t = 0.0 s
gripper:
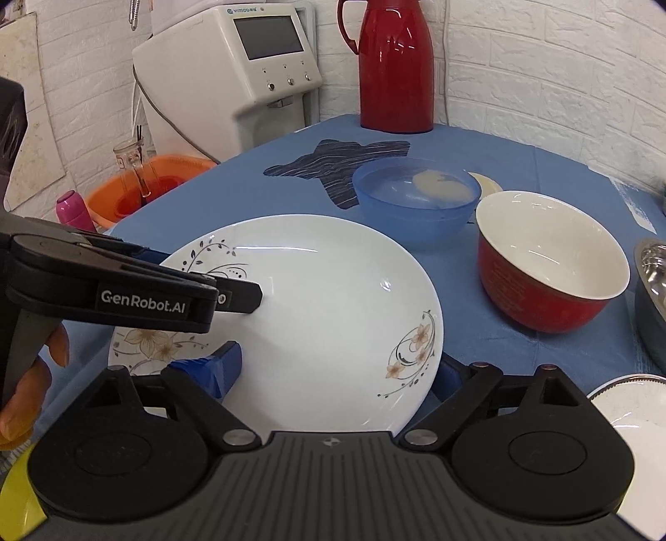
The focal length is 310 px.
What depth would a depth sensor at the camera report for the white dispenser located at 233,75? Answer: 45.5 centimeters
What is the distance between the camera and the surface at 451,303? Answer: 19.1 centimeters
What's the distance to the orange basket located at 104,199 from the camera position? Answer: 60.0 centimeters
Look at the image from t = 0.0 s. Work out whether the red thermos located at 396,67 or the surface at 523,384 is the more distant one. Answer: the red thermos located at 396,67
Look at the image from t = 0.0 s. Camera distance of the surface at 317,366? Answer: 14.7 centimeters
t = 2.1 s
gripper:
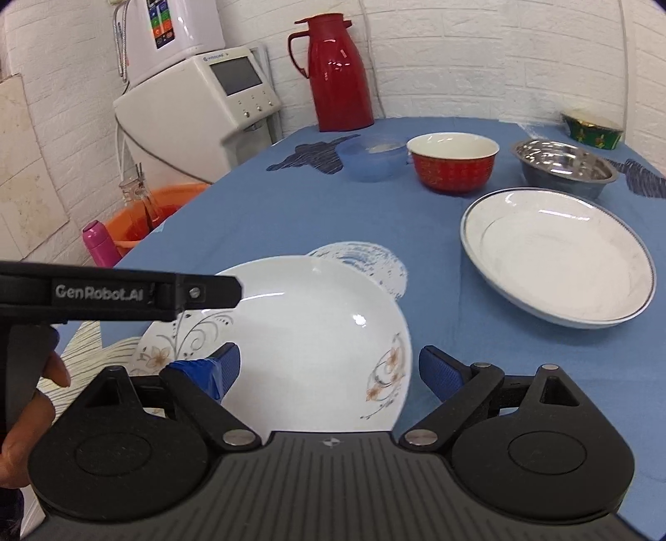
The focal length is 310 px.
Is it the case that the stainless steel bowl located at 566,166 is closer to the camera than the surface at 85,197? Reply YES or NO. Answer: YES
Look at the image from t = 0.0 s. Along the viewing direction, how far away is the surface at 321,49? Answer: 57.4 centimeters
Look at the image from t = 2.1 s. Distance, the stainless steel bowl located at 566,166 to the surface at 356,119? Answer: 48.5 centimeters
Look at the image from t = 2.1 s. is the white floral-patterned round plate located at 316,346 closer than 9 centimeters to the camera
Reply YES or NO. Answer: NO
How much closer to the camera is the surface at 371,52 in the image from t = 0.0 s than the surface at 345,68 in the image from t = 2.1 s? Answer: 16.4 centimeters
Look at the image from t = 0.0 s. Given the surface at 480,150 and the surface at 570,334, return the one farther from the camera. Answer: the surface at 480,150
